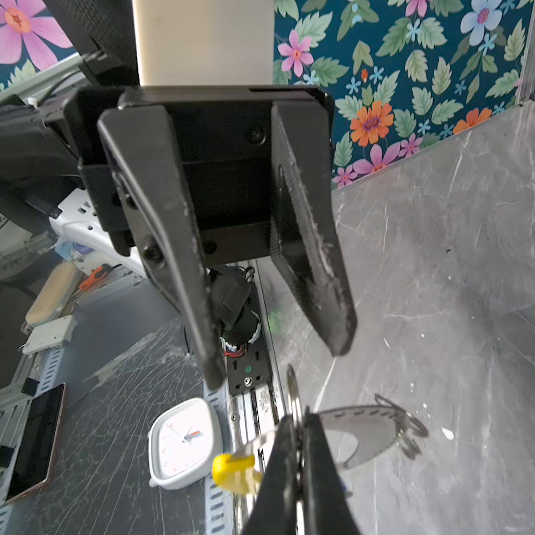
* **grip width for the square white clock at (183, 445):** 10 cm
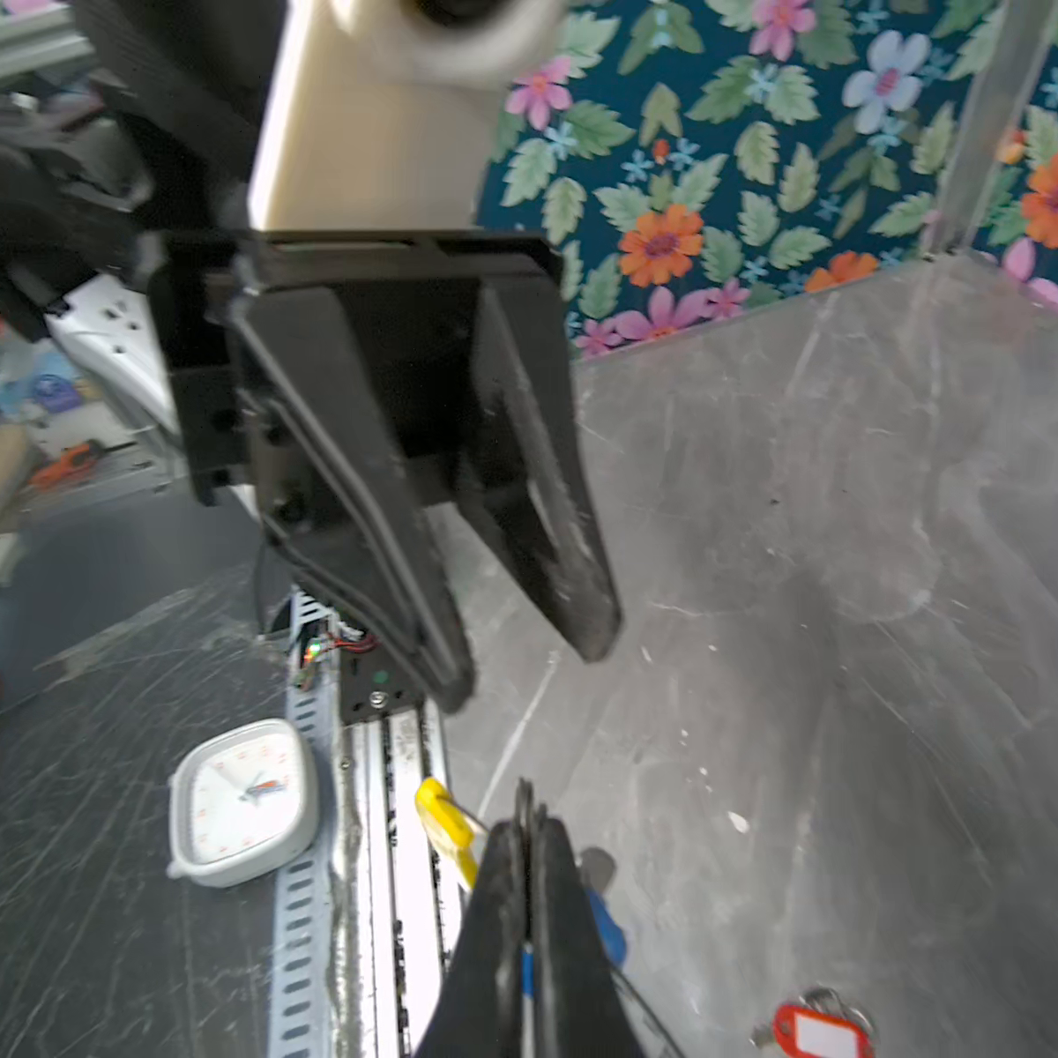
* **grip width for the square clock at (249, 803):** 10 cm
